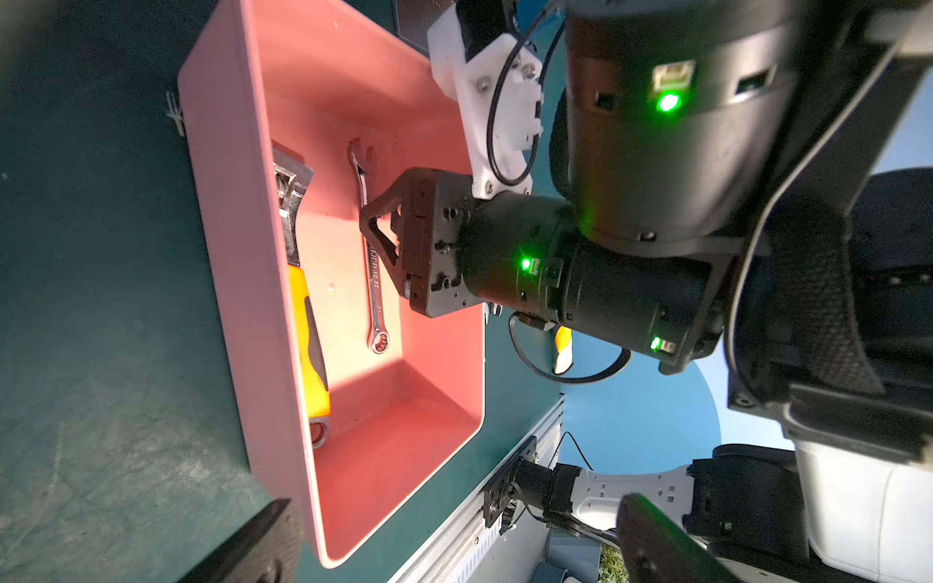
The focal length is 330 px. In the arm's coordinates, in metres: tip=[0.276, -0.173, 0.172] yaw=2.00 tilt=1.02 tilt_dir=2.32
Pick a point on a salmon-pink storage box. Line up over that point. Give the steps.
Salmon-pink storage box: pixel (293, 74)
Spot straight below the gripper: (286, 401)
Gap right in the picture ≈ 0.037 m
Gap up in the picture ≈ 0.143 m
Picture right, in the arm's axes = (cos(yaw), sin(yaw)) = (cos(2.00), sin(2.00)) = (-0.416, 0.909)
Picture up, in the arm's axes = (-sin(yaw), cos(yaw)) = (-0.909, -0.416)
Move = gap right × picture right + gap up × picture up = 0.037 × (-0.416, 0.909) + 0.143 × (-0.909, -0.416) = (-0.145, -0.026) m
New position = tip + move = (0.276, -0.173) + (-0.145, -0.026) = (0.131, -0.199) m
Distance to move = √((-0.145)² + (-0.026)²) = 0.147 m
Lined up before the move (within 0.02 m)? 0.147 ≥ 0.02, so no
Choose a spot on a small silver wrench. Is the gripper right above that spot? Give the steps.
Small silver wrench: pixel (361, 159)
Spot straight below the gripper: (286, 401)
Gap right in the picture ≈ 0.098 m
Gap up in the picture ≈ 0.117 m
Picture right, in the arm's axes = (cos(yaw), sin(yaw)) = (cos(2.00), sin(2.00)) = (-0.416, 0.909)
Picture up, in the arm's axes = (-sin(yaw), cos(yaw)) = (-0.909, -0.416)
Move = gap right × picture right + gap up × picture up = 0.098 × (-0.416, 0.909) + 0.117 × (-0.909, -0.416) = (-0.147, 0.040) m
New position = tip + move = (0.276, -0.173) + (-0.147, 0.040) = (0.129, -0.133) m
Distance to move = √((-0.147)² + 0.040²) = 0.152 m
Lined up (within 0.02 m)? 0.152 ≥ 0.02, so no
